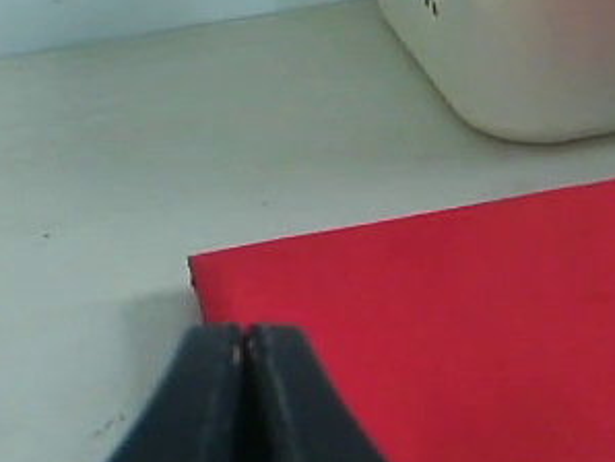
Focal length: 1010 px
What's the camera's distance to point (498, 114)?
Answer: Roughly 20.3 inches from the viewpoint.
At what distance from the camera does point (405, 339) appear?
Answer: Somewhere near 15.7 inches.
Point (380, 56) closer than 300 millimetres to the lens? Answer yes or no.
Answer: No.
